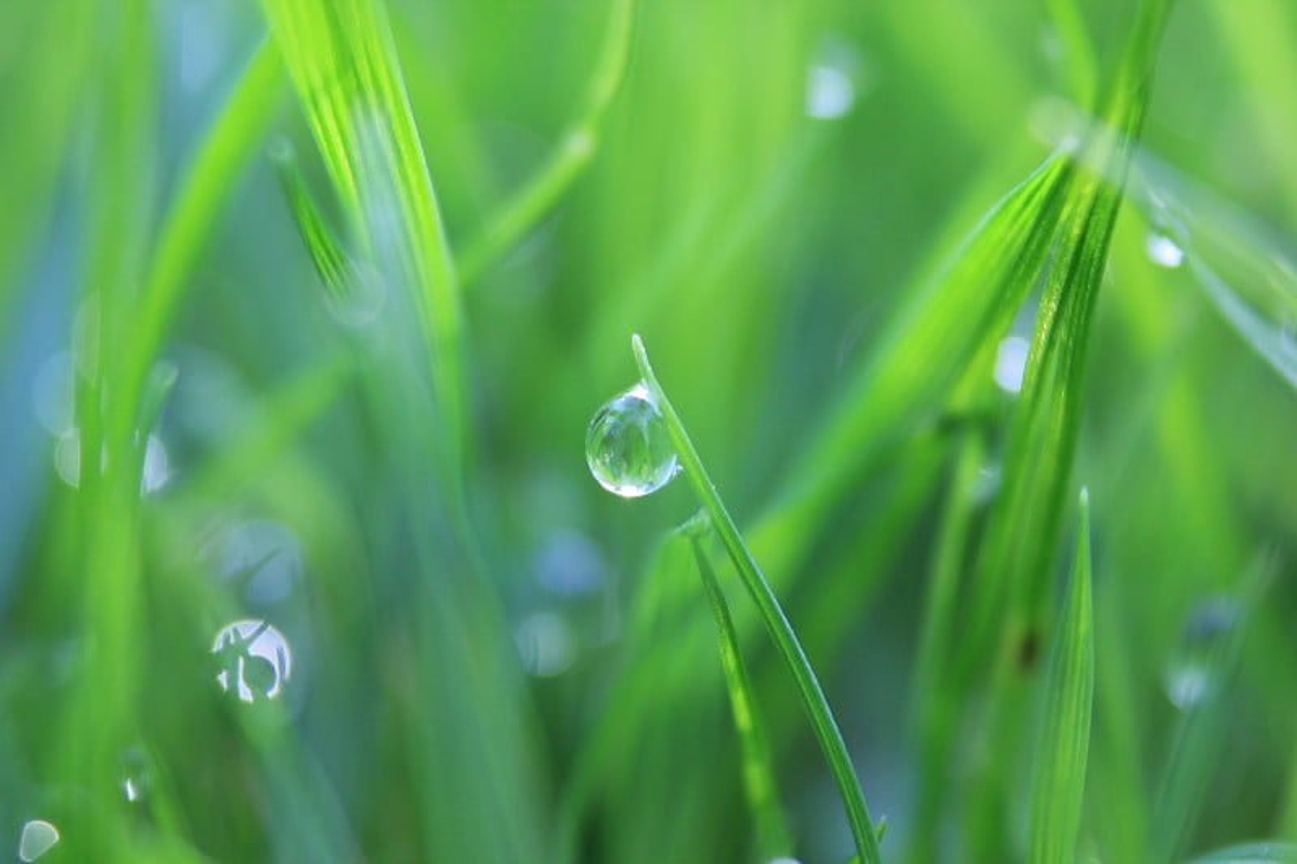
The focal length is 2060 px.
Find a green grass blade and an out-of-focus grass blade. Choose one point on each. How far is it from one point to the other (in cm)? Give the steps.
Green grass blade: pixel (195, 219), depth ≈ 6.6 cm
Out-of-focus grass blade: pixel (915, 359), depth ≈ 6.5 cm
Gap in the image plane ≈ 2.3 cm
Depth gap = 6.6 - 6.5 = 0.1 cm
Distance = √(gap in the image plane² + depth gap²) = √(2.3² + 0.1²) = 2.3 cm
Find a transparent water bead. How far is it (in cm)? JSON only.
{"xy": [631, 446], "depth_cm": 6.1}
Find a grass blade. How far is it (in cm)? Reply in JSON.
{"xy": [1067, 717], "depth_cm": 5.8}
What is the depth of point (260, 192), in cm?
9.0
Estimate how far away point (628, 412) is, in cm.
6.0
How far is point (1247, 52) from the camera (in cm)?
8.1
